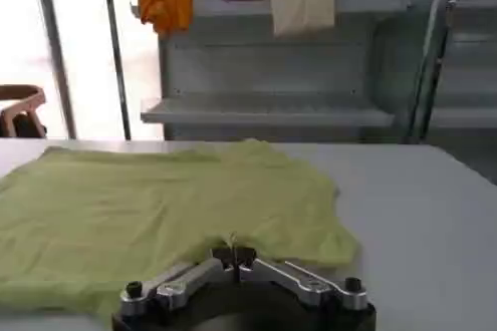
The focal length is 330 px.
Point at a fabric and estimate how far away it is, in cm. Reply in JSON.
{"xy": [166, 7], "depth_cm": 108.2}
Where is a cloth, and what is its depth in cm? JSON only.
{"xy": [302, 9], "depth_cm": 104.4}
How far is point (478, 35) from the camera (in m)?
1.301
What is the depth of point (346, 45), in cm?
139.6
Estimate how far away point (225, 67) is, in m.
1.502
